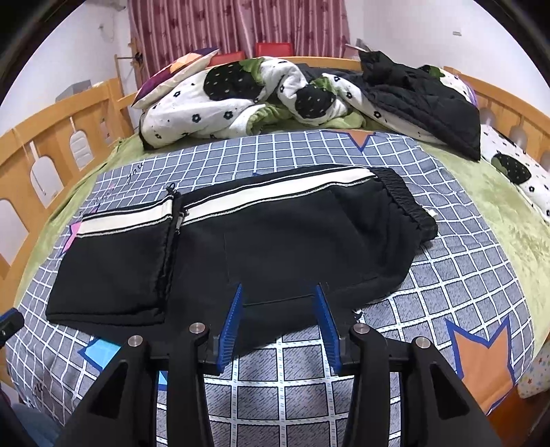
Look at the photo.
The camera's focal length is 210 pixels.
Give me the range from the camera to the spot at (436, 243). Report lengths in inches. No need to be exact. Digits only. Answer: 10
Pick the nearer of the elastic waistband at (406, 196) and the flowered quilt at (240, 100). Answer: elastic waistband
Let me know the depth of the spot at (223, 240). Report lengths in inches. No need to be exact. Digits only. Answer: 11
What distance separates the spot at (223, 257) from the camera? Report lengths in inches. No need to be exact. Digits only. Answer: 10
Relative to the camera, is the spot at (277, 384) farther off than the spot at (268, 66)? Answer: no
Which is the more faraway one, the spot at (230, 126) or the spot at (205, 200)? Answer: spot at (230, 126)
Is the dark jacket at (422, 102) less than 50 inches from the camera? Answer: yes
